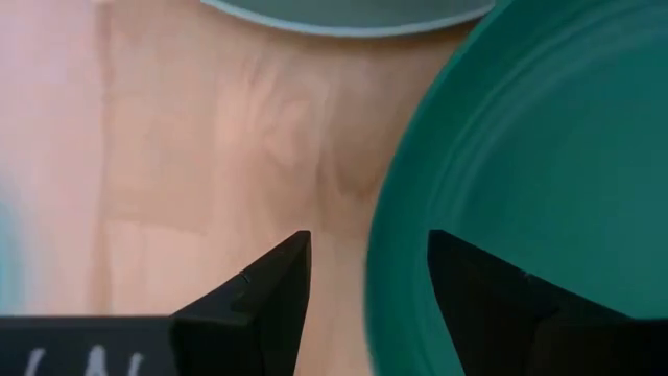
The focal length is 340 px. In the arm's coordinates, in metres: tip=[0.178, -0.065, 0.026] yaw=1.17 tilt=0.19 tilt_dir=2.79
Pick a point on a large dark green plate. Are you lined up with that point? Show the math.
Large dark green plate: at (543, 157)
Spot straight below the gripper: (361, 222)
Gap right in the picture ≈ 0.071 m
Gap up in the picture ≈ 0.028 m
Picture right, in the arm's axes = (cos(yaw), sin(yaw)) = (cos(1.17), sin(1.17)) = (0.390, 0.921)
Picture up, in the arm's axes = (-sin(yaw), cos(yaw)) = (-0.921, 0.390)
Move = gap right × picture right + gap up × picture up = 0.071 × (0.390, 0.921) + 0.028 × (-0.921, 0.390) = (0.002, 0.076) m
New position = tip + move = (0.178, -0.065) + (0.002, 0.076) = (0.180, 0.011) m
Distance to move = √(0.002² + 0.076²) = 0.076 m
Lined up (within 0.02 m)? 0.076 ≥ 0.02, so no
